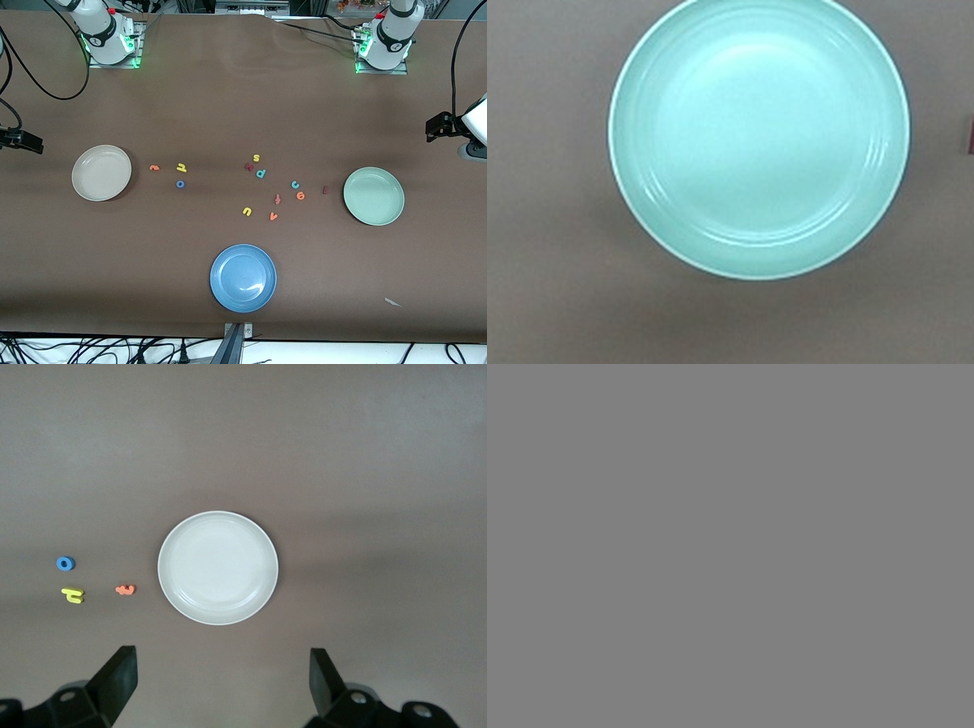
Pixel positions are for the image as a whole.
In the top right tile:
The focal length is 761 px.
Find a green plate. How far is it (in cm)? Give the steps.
Location: (757, 131)
Edges: (609, 131), (910, 131)
Span in the image = 910 - 609 = 301 px
True span ≈ 19.8 cm
Distance = focal length * true span / span in the image = 761 * 19.8 / 301 = 50.1 cm
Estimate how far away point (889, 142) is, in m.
0.506
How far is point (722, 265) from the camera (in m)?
0.524
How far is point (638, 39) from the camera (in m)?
0.512
